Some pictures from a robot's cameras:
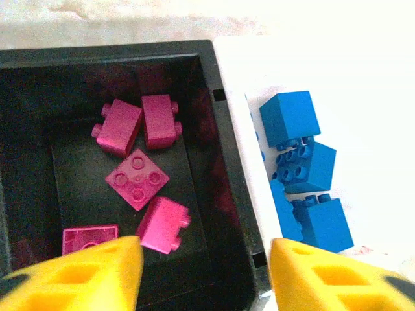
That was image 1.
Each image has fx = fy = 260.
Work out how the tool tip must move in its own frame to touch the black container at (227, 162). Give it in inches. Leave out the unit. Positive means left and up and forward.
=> (-0.5, 0.4, 2.0)
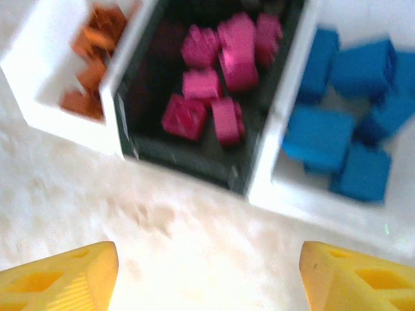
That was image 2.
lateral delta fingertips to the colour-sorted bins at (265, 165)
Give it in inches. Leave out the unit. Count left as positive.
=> -1.6
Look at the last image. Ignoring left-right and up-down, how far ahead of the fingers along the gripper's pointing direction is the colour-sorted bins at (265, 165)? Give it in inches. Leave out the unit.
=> 3.6
